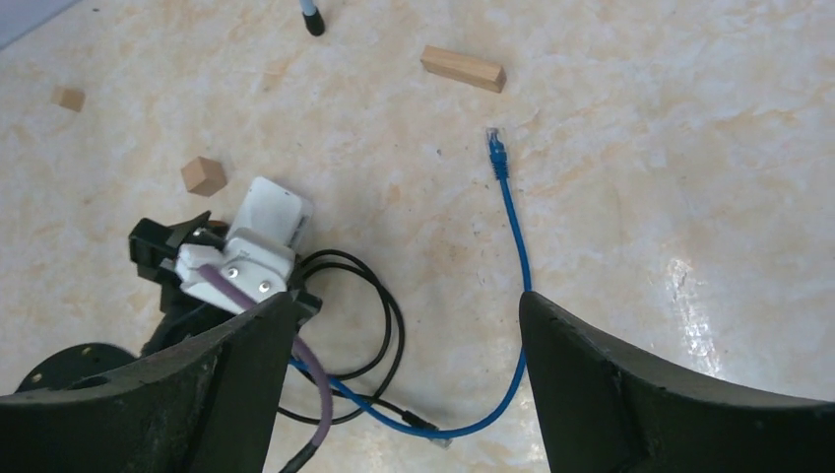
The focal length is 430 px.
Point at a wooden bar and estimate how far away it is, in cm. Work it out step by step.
Position in the image: (463, 69)
Endpoints: (421, 55), (505, 80)
Size in pixels = √((505 - 421)² + (80 - 55)²) = 88 px
True size ≈ 8.0 cm
Depth = focal length · true size / size in pixels = 430 · 8.0 / 88 = 39.1 cm
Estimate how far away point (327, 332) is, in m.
0.410
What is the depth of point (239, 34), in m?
0.499
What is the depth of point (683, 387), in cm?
6.8
